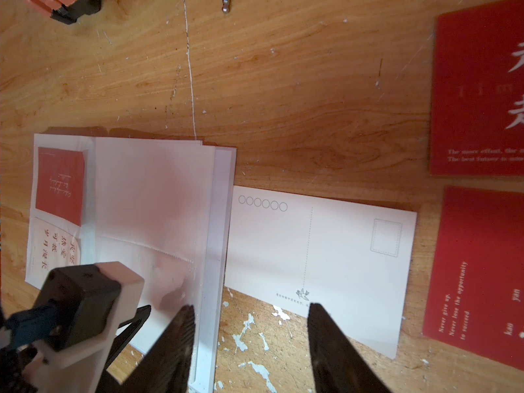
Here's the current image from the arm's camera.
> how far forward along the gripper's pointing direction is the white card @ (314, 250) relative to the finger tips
75 millimetres
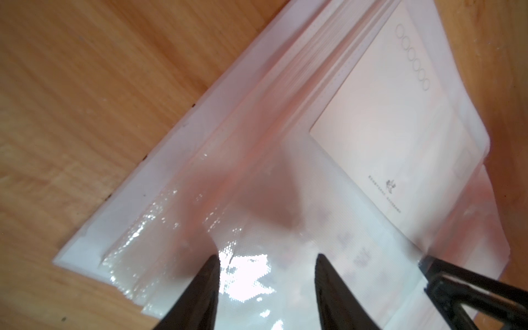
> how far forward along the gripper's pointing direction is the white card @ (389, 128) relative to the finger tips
57 millimetres
